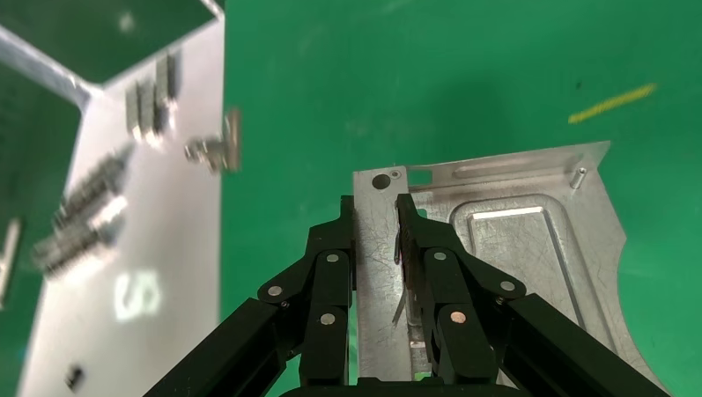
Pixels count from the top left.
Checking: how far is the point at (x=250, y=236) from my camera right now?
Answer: 0.347 m
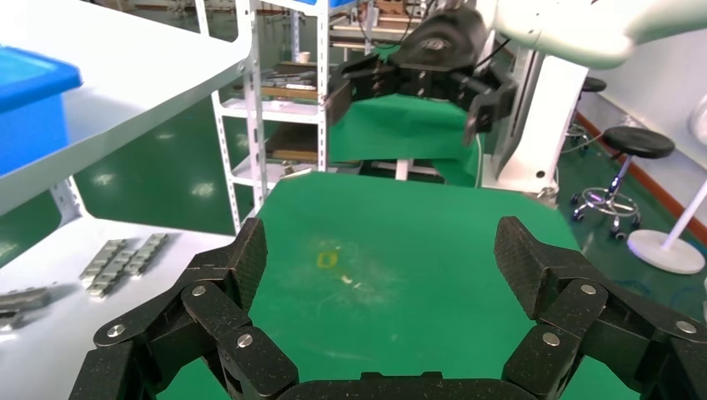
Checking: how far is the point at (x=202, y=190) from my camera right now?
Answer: 2.233 m
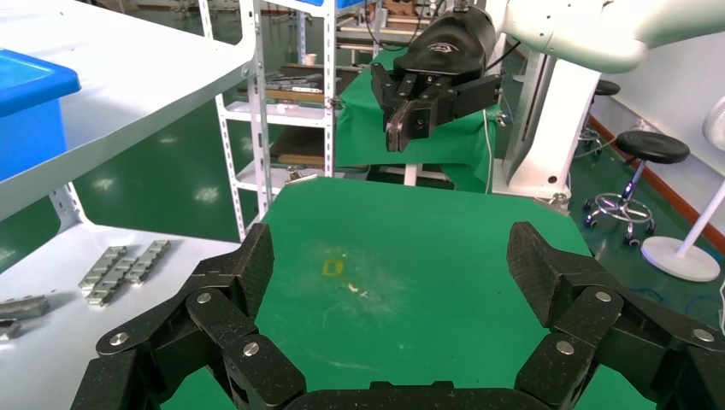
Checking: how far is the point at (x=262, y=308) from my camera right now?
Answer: 0.522 m
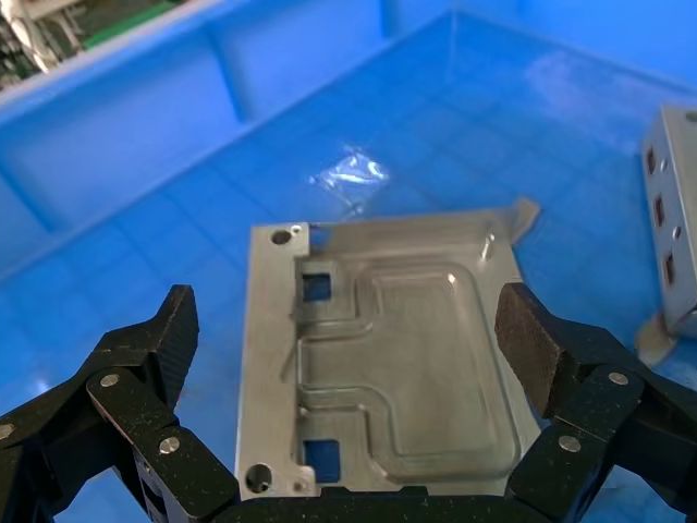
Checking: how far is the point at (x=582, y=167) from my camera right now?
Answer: 0.317 m
